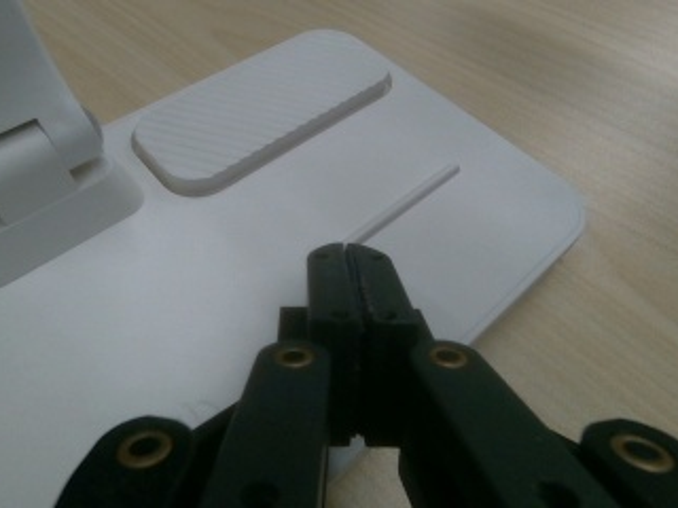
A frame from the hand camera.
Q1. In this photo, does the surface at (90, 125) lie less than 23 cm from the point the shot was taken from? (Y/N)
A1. Y

